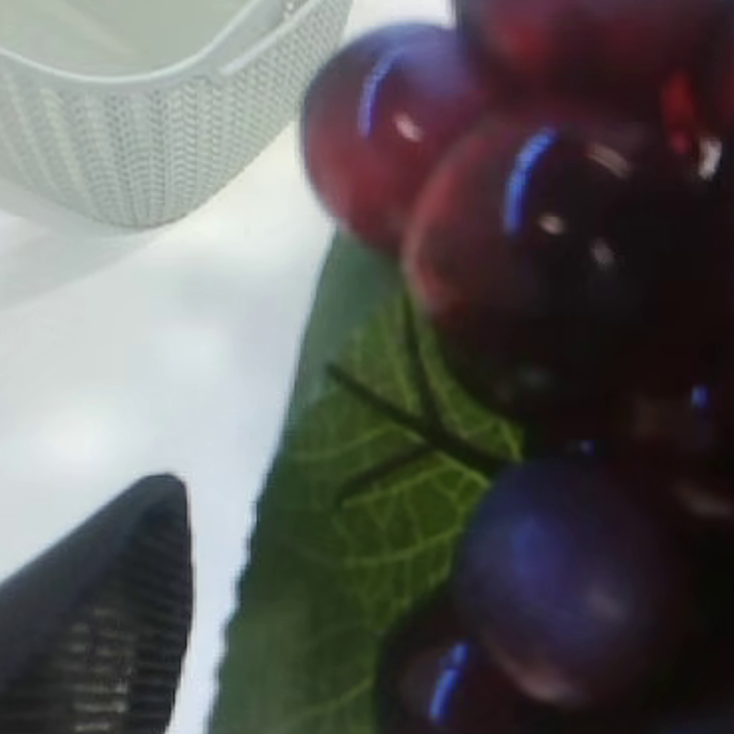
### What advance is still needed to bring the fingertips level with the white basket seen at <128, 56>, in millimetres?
roughly 297 mm

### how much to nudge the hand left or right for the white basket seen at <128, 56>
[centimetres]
left by 14 cm

